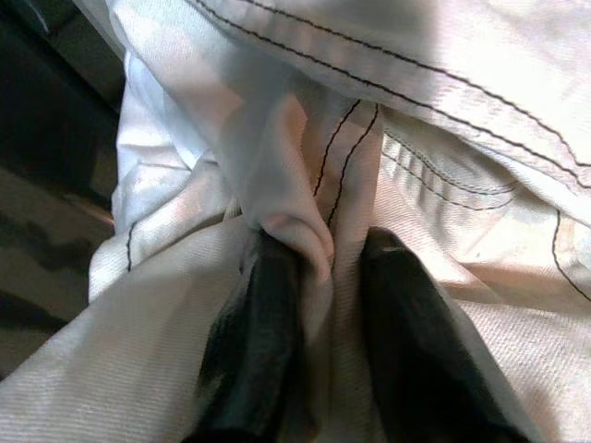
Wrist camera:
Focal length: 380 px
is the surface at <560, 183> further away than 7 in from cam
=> no
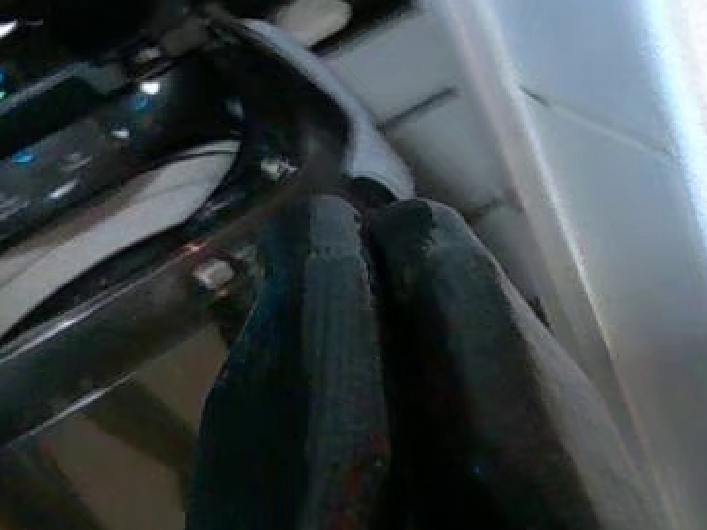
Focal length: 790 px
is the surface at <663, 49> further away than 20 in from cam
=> no
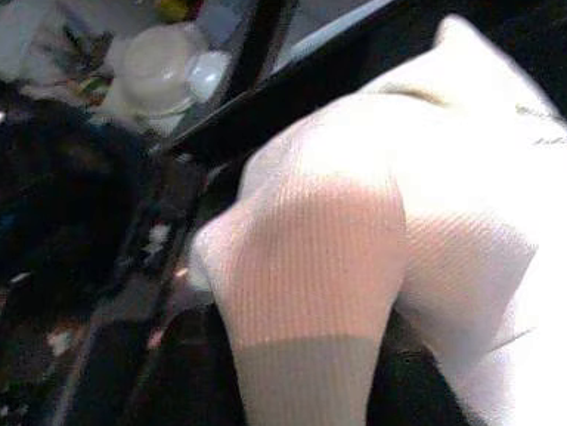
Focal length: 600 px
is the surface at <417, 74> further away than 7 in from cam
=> no
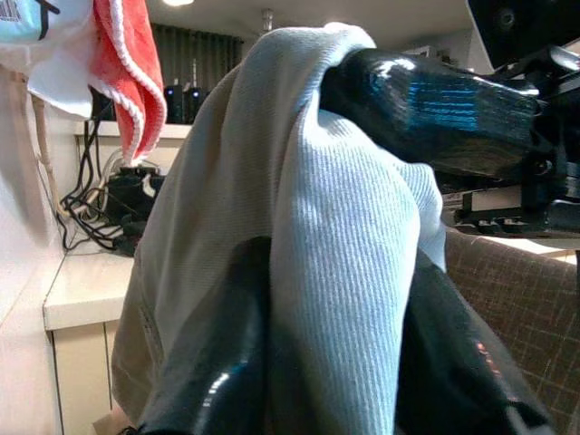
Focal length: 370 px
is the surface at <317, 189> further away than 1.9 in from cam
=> yes
